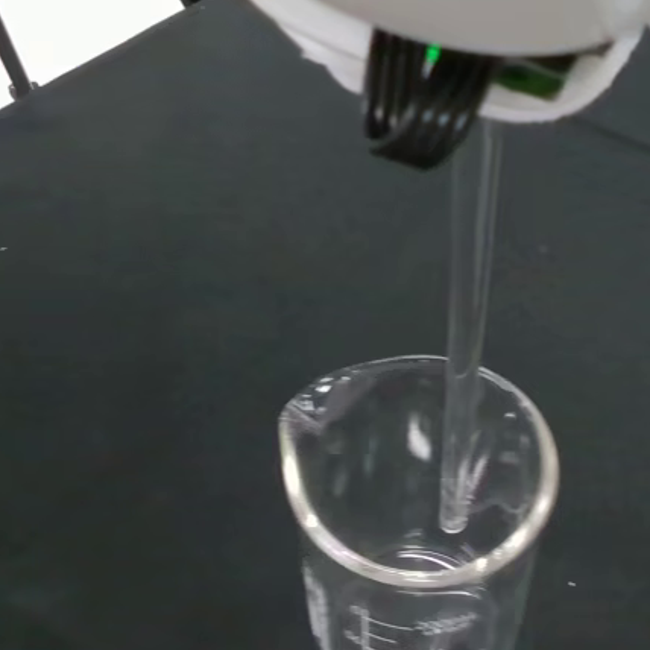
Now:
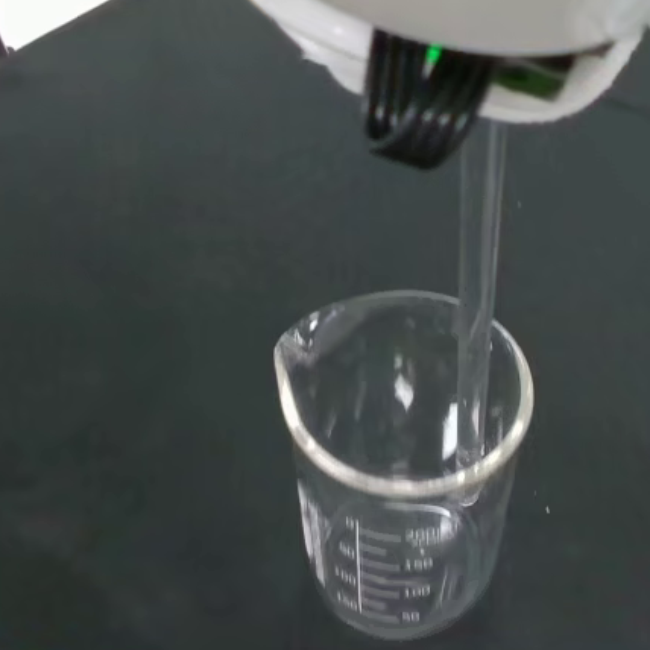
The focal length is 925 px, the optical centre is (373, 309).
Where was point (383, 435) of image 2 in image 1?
[396, 504]
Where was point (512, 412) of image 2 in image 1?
[536, 483]
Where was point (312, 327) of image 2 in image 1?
[321, 392]
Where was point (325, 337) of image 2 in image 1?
[335, 403]
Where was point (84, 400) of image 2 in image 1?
[87, 456]
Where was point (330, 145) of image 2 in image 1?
[348, 189]
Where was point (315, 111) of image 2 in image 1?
[333, 155]
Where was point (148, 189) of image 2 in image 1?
[161, 234]
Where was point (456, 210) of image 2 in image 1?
[477, 258]
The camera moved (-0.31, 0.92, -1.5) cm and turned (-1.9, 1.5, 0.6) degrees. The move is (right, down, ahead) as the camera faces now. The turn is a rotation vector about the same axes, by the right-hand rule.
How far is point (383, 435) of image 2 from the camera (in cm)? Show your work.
In image 1: (396, 504)
Lens distortion: small
Corrected for the turn = (396, 504) rotated by (1.9, -1.5, -0.6) degrees = (374, 472)
Disparity in y = 472 − 435 = 37 px
Pixels from centre = 472 − 309 = 163 px
Depth = (focal length × move down − pixels from centre × move ahead) ÷ disparity = (925 × 0.92 − 163 × (-1.5)) ÷ 37 = (851 − (-244.5)) ÷ 37 = 1095.5 ÷ 37 = 29.6 cm
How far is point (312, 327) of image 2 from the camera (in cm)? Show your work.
In image 1: (321, 392)
Lens distortion: small
Corrected for the turn = (321, 392) rotated by (1.9, -1.5, -0.6) degrees = (298, 362)
Disparity in y = 362 − 327 = 35 px
Pixels from centre = 362 − 309 = 53 px
Depth = (focal length × move down − pixels from centre × move ahead) ÷ disparity = (925 × 0.92 − 53 × (-1.5)) ÷ 35 = (851 − (-79.5)) ÷ 35 = 930.5 ÷ 35 = 26.6 cm
